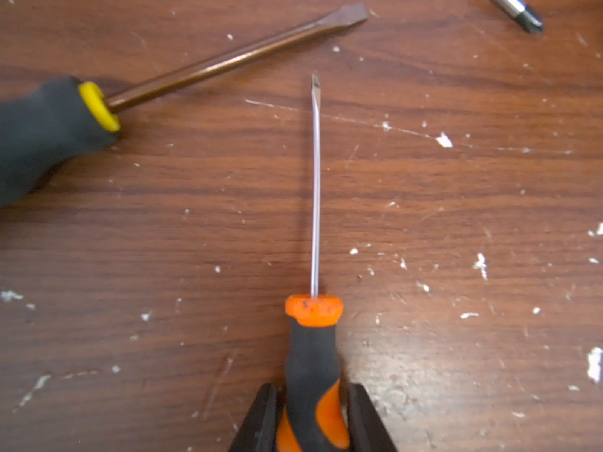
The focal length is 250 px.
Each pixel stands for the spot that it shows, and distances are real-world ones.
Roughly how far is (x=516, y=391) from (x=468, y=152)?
9.6 cm

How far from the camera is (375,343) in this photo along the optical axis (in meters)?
0.096

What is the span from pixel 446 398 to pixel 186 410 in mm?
101

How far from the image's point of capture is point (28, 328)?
8.7cm

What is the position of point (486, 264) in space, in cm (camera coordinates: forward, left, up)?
(10.2, -7.6, -1.5)

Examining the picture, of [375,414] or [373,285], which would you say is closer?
[375,414]

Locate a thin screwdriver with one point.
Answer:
[314,352]

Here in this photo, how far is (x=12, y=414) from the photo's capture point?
8.5 cm

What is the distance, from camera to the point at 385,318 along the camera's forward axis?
9.7 cm

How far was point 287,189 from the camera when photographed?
0.097 meters

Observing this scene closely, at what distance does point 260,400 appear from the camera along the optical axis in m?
0.080

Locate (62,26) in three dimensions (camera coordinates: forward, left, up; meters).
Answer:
(0.094, 0.080, 0.063)

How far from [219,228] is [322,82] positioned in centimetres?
6.4

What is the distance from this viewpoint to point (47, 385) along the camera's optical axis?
0.285 ft

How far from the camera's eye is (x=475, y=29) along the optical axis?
10.5 cm

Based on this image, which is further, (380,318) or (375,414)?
(380,318)

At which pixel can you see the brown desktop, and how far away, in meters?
[456, 203], 0.102 meters

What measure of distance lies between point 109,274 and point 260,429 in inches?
2.79
